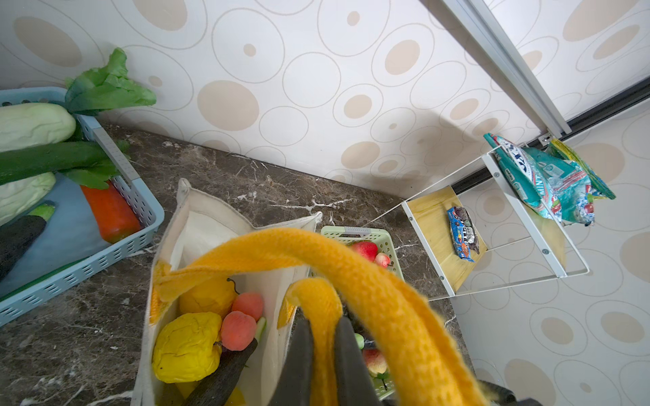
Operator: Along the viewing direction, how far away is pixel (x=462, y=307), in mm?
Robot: 755 mm
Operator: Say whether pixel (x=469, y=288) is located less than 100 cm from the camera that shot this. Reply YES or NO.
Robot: YES
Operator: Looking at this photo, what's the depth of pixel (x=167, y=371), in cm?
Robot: 23.0 cm
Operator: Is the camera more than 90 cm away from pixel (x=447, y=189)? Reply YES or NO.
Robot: NO
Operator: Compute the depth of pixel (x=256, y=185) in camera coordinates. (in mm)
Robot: 494 mm
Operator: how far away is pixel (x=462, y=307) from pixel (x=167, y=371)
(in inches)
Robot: 32.8 in
